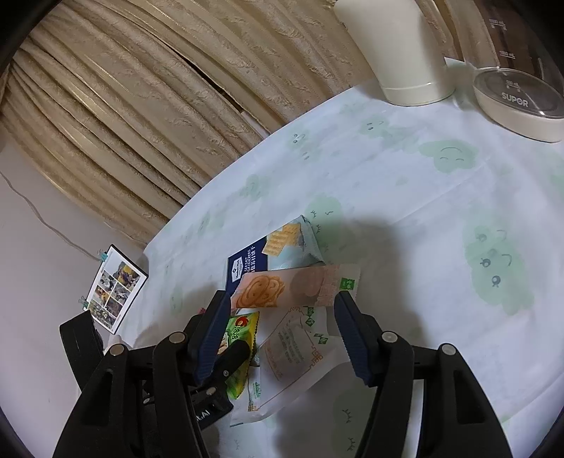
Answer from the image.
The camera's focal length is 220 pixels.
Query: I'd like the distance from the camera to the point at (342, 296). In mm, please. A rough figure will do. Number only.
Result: 105
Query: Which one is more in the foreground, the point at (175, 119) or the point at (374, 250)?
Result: point at (374, 250)
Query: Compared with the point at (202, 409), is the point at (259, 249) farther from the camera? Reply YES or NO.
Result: YES
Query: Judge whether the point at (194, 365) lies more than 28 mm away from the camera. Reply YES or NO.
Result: YES
